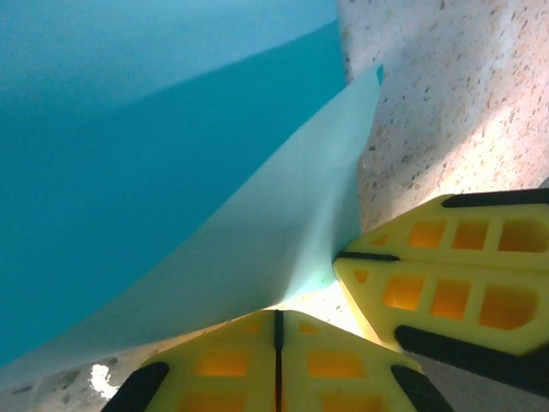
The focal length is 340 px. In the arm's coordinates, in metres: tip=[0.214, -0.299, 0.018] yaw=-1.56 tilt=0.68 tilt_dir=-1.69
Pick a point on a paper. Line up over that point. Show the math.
Paper: at (263, 251)
Where the gripper would land: (263, 312)
Offset right in the image ≈ 0.000 m
Offset up in the image ≈ 0.023 m
Image right, in the arm's axes = (cos(yaw), sin(yaw)) = (cos(-1.56), sin(-1.56)) = (0.011, -1.000)
Image up, in the arm's axes = (-sin(yaw), cos(yaw)) = (1.000, 0.011)
Move = offset right × image right + offset up × image up = 0.000 × (0.011, -1.000) + 0.023 × (1.000, 0.011) = (0.023, 0.000) m
Goal = tip + move = (0.214, -0.299) + (0.023, 0.000) = (0.237, -0.299) m
Length of the move = √(0.023² + 0.000²) = 0.023 m
Already lined up (within 0.02 m)? 0.023 ≥ 0.02, so no
